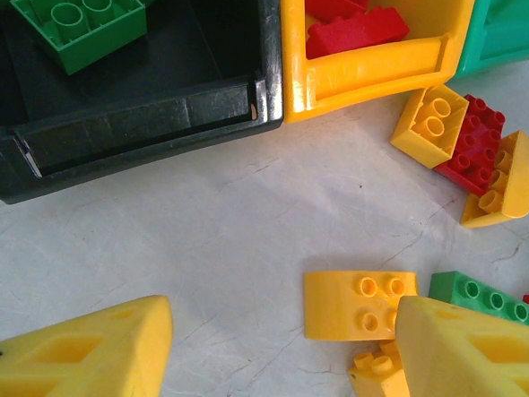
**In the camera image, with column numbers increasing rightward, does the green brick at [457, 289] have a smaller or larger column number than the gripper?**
Larger.

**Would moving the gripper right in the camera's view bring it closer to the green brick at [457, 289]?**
Yes.

